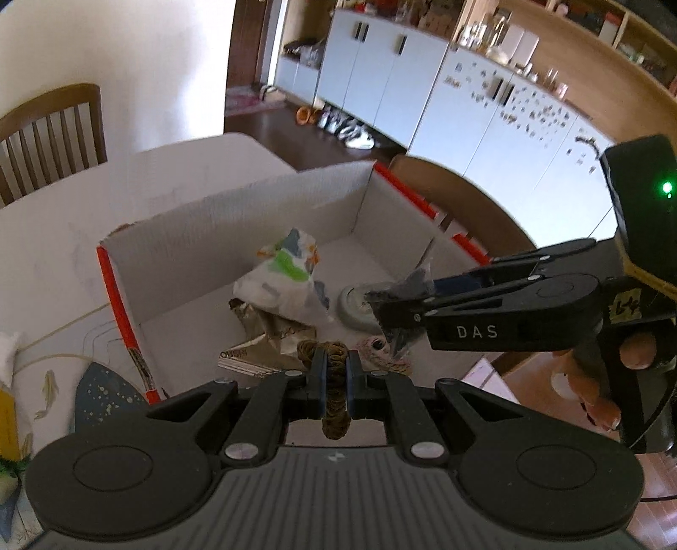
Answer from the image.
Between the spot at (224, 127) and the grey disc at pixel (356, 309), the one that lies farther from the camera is the spot at (224, 127).
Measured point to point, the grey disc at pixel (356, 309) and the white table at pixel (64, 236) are three hundred eighty-two millimetres apart.
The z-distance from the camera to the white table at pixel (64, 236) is two hundred ninety-five millimetres.
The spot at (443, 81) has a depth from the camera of one thousand five hundred five millimetres.
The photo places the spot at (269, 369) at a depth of two hundred thirty-three millimetres.
